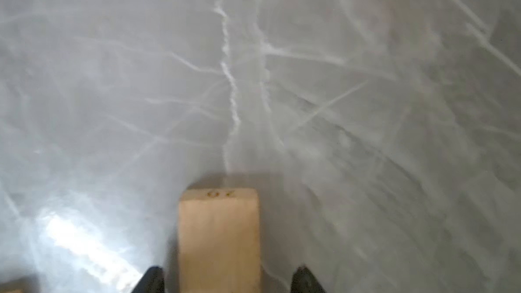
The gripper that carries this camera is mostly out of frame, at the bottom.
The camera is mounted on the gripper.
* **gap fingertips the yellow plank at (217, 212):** 1.0 in
